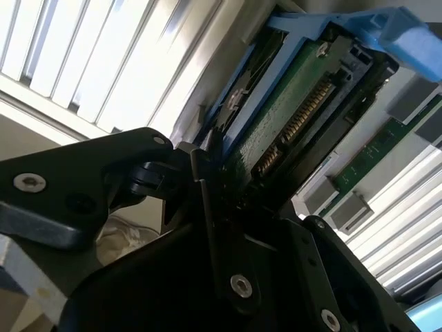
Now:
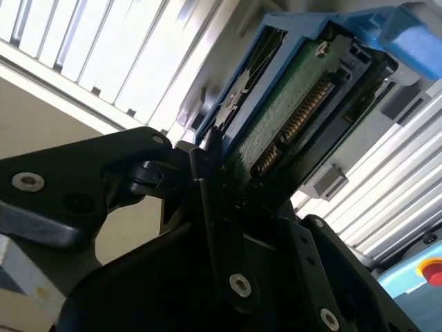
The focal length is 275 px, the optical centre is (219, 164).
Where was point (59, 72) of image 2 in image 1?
[27, 85]
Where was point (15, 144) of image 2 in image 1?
out of view
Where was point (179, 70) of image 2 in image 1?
[172, 83]
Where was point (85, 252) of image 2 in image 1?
on the gripper
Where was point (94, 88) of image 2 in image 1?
[71, 103]
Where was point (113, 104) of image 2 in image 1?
[94, 123]
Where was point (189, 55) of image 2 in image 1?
[184, 66]
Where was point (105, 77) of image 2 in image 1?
[84, 93]
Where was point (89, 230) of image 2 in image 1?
on the gripper
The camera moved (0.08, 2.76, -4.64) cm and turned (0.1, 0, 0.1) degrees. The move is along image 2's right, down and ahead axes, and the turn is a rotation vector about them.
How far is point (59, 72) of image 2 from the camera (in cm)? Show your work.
In image 1: (27, 85)
Lens distortion: small
With the camera's turn undone = (27, 85) rotated by (-0.1, 0, -0.1) degrees = (27, 86)
Shift in x = 27 - 59 = -32 px
Pixels from centre = 27 - 219 = -192 px
Depth = (focal length * move right - pixels from centre * move ahead) / shift = (275 * 0.08 - (-192) * (-4.64)) / (-32) = (22 - 890.88) / (-32) = -868.88 / (-32) = 27.2 cm
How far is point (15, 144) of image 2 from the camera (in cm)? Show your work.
In image 1: out of view, so can't triangulate
Depth by eye ~ 31.5 cm
